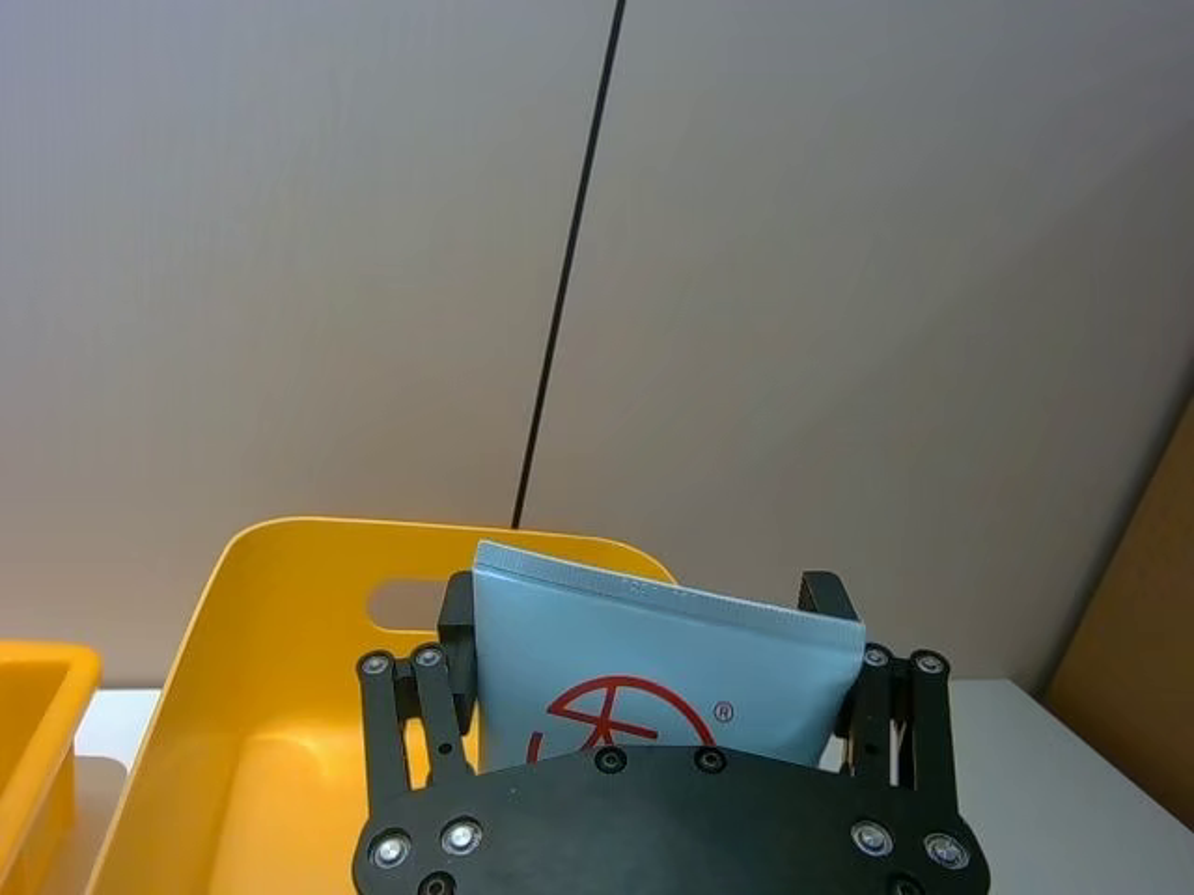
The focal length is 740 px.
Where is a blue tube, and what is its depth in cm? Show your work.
Location: (717, 651)
Edges: (444, 647), (834, 724)
Span in pixels = √((834 − 444)² + (724 − 647)²) = 398 px
Real span ≈ 8.0 cm
Distance = focal length × real span ÷ span in pixels = 740 × 8.0 ÷ 398 = 14.9 cm
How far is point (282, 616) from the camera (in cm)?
34.0
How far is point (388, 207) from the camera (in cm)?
32.6
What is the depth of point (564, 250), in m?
0.35
